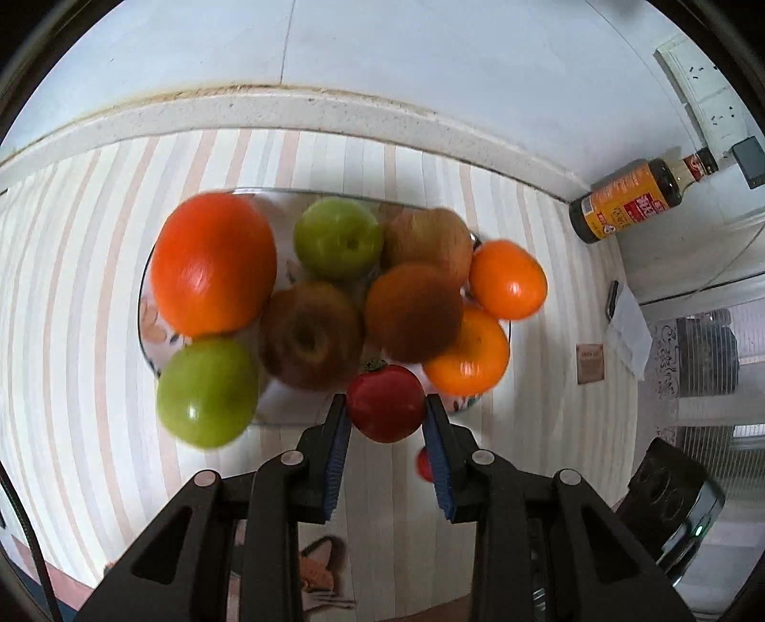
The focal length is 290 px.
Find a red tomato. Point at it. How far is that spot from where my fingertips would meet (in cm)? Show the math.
Where the fingertips would meet: pixel (384, 401), depth ≈ 13.1 cm
Red tomato: pixel (385, 403), depth ≈ 10.4 cm
Ahead = object depth − fingertip depth = 10.4 − 13.1 = -2.7 cm
Right of the fingertips ≈ 0.1 cm
Down from the fingertips ≈ -0.6 cm
Total distance = √(ahead² + right² + down²) = √((-2.7)² + 0.1² + (-0.6)²) = 2.8 cm
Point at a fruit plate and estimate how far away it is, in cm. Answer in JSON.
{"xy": [268, 412], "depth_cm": 16.6}
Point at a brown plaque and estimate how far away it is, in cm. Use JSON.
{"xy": [589, 364], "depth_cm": 30.4}
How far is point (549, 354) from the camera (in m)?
0.278
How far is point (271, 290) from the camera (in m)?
0.155
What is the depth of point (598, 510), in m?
0.048
